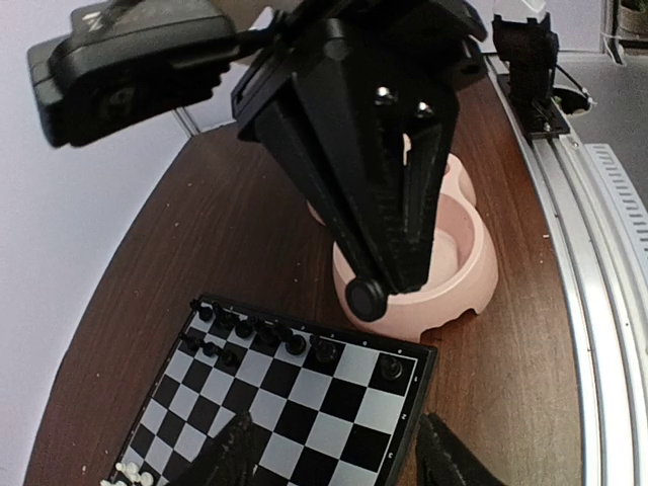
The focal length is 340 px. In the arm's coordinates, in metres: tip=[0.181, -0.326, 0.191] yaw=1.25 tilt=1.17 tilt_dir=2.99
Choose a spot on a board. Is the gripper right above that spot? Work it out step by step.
Board: pixel (334, 424)
Where the gripper would land: (421, 467)
Gap right in the image ≈ -0.064 m
Gap up in the image ≈ 0.039 m
Image right, in the arm's axes = (cos(yaw), sin(yaw)) = (cos(1.25), sin(1.25)) = (0.315, 0.949)
Image up, in the arm's axes = (-sin(yaw), cos(yaw)) = (-0.949, 0.315)
Move = gap right × image right + gap up × image up = -0.064 × (0.315, 0.949) + 0.039 × (-0.949, 0.315) = (-0.057, -0.048) m
New position = tip + move = (0.181, -0.326) + (-0.057, -0.048) = (0.124, -0.374) m
Distance to move = √((-0.057)² + (-0.048)²) = 0.075 m
Lined up (within 0.02 m)? 0.075 ≥ 0.02, so no
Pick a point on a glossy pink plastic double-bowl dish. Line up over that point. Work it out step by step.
Glossy pink plastic double-bowl dish: pixel (462, 284)
Where the gripper would land: (421, 467)
Gap right in the image ≈ 0.053 m
Gap up in the image ≈ 0.128 m
Image right, in the arm's axes = (cos(yaw), sin(yaw)) = (cos(1.25), sin(1.25)) = (0.315, 0.949)
Image up, in the arm's axes = (-sin(yaw), cos(yaw)) = (-0.949, 0.315)
Move = gap right × image right + gap up × image up = 0.053 × (0.315, 0.949) + 0.128 × (-0.949, 0.315) = (-0.105, 0.091) m
New position = tip + move = (0.181, -0.326) + (-0.105, 0.091) = (0.076, -0.235) m
Distance to move = √((-0.105)² + 0.091²) = 0.139 m
Already lined up (within 0.02 m)? 0.139 ≥ 0.02, so no
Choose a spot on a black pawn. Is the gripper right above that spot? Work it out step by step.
Black pawn: pixel (390, 365)
Where the gripper would land: (421, 467)
Gap right in the image ≈ -0.015 m
Gap up in the image ≈ 0.083 m
Image right, in the arm's axes = (cos(yaw), sin(yaw)) = (cos(1.25), sin(1.25)) = (0.315, 0.949)
Image up, in the arm's axes = (-sin(yaw), cos(yaw)) = (-0.949, 0.315)
Move = gap right × image right + gap up × image up = -0.015 × (0.315, 0.949) + 0.083 × (-0.949, 0.315) = (-0.083, 0.012) m
New position = tip + move = (0.181, -0.326) + (-0.083, 0.012) = (0.098, -0.314) m
Distance to move = √((-0.083)² + 0.012²) = 0.084 m
Lined up (within 0.02 m)? 0.084 ≥ 0.02, so no
